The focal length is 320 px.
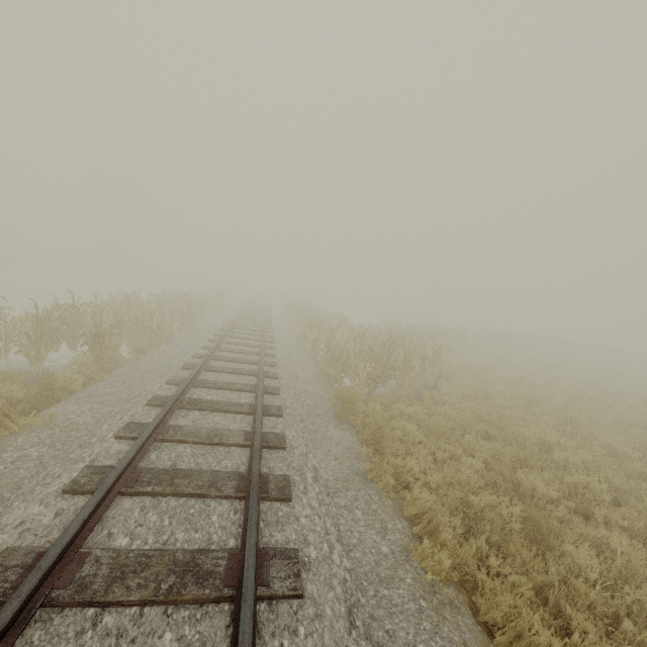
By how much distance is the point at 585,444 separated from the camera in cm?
782

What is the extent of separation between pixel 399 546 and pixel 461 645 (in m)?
1.02

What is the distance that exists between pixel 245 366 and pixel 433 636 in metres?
7.55

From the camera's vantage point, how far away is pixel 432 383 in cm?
1360

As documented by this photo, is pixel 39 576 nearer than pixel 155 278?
Yes

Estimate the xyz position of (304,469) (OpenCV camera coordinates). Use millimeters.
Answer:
(-273, 2134, 4727)

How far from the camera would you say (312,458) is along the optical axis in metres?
5.19

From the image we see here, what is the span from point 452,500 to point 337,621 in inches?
111

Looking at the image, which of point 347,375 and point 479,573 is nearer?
point 479,573

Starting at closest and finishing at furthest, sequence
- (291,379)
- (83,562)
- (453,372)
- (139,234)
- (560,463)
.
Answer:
(83,562) → (560,463) → (291,379) → (453,372) → (139,234)

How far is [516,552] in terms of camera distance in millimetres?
3984

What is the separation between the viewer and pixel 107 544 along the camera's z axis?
297 centimetres

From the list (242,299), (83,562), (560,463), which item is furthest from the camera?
(242,299)

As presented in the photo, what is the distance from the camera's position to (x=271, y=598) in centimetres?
270

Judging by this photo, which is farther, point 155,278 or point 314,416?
point 155,278

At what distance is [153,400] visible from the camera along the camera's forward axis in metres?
6.01

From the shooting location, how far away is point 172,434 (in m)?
4.95

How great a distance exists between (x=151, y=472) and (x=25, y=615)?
5.76ft
